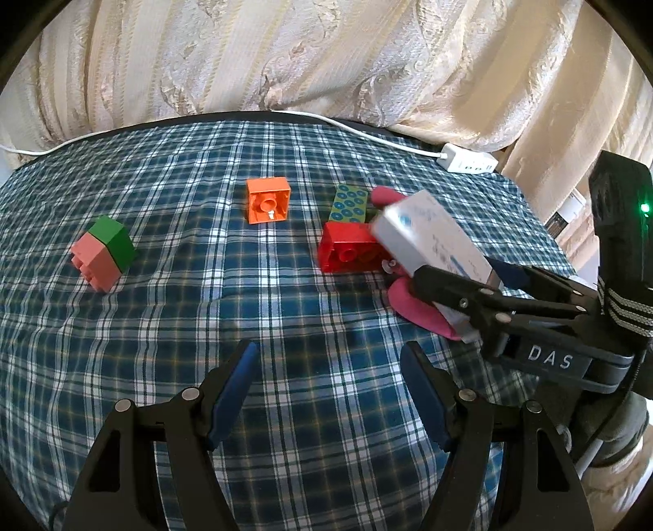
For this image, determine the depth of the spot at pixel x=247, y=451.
99 millimeters

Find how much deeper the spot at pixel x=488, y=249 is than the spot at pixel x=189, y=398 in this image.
186 millimeters

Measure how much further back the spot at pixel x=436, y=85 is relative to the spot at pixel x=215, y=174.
78 millimeters

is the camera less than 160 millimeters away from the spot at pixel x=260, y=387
Yes

